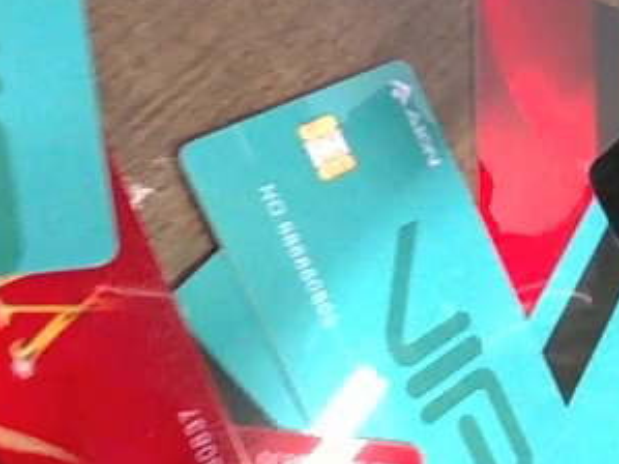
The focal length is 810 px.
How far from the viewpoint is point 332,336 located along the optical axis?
14.4 cm

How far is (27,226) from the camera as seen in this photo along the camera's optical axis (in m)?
0.122

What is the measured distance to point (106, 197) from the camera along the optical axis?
0.419 feet

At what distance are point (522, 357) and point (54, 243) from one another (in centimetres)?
9.5

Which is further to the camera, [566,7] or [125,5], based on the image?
[566,7]

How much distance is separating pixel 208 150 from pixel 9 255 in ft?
0.122

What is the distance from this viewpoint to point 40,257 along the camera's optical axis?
0.122 meters

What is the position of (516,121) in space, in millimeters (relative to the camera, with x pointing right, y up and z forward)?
(45, 24, 176)

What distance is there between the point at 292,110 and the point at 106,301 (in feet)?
0.160

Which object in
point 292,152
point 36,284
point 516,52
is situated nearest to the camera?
point 36,284

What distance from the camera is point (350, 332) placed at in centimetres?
14.6

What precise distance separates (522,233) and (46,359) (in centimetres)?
10.0

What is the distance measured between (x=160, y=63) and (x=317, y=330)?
53mm

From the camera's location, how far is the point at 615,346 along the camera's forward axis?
0.585 ft

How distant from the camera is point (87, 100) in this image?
12.9cm

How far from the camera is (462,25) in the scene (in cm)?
17.4

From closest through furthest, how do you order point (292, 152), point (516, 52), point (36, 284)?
point (36, 284) → point (292, 152) → point (516, 52)

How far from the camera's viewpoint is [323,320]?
0.144m

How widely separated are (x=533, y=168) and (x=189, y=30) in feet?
0.262

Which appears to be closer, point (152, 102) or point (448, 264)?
point (152, 102)

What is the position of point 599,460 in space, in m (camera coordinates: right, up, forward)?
(0.063, -0.049, 0.170)

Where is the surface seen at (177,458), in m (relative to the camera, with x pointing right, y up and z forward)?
(-0.021, -0.035, 0.126)

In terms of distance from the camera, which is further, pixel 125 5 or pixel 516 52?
pixel 516 52
